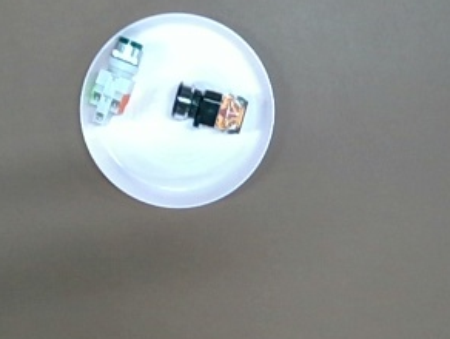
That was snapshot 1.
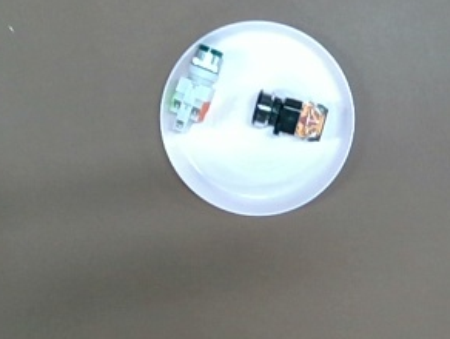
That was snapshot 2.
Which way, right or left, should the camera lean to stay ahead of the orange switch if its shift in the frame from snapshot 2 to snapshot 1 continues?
left
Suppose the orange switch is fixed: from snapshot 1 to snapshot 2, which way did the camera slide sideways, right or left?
left
